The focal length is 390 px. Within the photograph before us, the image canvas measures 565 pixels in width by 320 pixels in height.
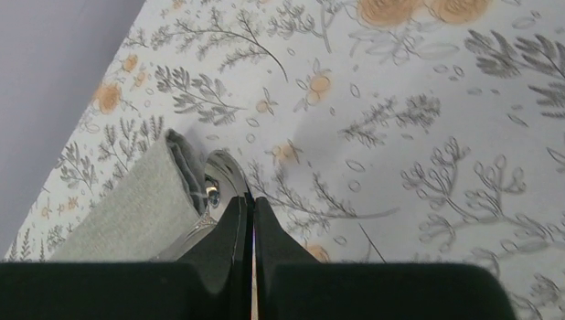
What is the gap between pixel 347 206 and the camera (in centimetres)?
21.6

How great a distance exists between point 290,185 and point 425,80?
9.5 cm

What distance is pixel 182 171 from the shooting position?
0.248 m

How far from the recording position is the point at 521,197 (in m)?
0.179

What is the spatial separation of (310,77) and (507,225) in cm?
13.6

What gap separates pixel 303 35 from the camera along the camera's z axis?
26.3 centimetres

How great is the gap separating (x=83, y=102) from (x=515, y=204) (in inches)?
15.94

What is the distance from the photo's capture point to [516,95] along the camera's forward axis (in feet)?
0.626

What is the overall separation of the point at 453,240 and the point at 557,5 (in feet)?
0.401

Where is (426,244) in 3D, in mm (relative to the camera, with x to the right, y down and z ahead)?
(68, 40, 193)

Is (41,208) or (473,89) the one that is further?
(41,208)

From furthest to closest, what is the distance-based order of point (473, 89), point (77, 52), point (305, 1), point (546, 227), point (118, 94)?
point (77, 52), point (118, 94), point (305, 1), point (473, 89), point (546, 227)

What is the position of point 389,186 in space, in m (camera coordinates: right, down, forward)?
(0.055, 0.014, 0.208)

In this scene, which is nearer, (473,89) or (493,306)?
(493,306)

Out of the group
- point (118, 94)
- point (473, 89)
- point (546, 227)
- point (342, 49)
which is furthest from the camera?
point (118, 94)

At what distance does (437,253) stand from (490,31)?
0.378 ft

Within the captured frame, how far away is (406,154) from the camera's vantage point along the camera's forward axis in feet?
0.685

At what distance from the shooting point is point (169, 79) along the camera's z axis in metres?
0.318

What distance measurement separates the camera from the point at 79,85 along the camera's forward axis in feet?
1.327

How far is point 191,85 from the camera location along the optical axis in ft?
0.995

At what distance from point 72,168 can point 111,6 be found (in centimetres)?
17.5

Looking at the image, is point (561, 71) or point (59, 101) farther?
point (59, 101)

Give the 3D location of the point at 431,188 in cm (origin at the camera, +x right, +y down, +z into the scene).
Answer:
(7.3, 1.4, 19.8)
